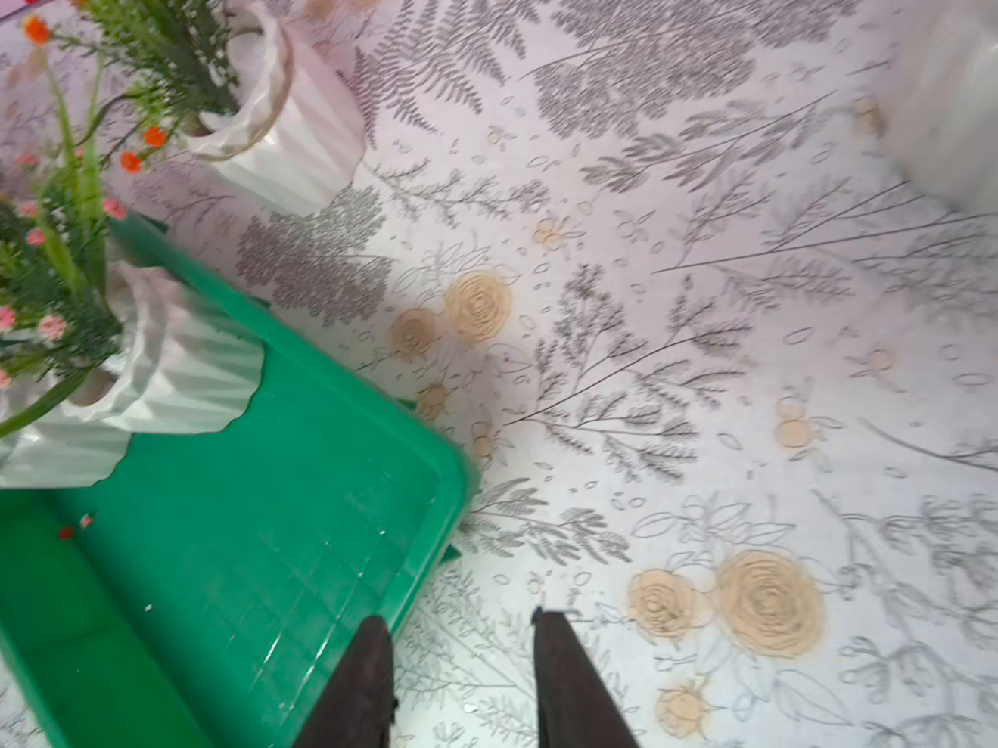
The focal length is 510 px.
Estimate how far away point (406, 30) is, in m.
0.33
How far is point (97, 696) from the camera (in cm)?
29.4
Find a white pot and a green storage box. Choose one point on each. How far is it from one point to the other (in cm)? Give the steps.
White pot: at (288, 148), depth ≈ 28.6 cm
Green storage box: at (172, 627), depth ≈ 32.9 cm
Offset across the image ≈ 28.7 cm
Depth offset = 32.9 - 28.6 = 4.3 cm
Straight-line distance = √(offset across the image² + depth offset²) = √(28.7² + 4.3²) = 29.0 cm
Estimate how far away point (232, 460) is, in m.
0.33
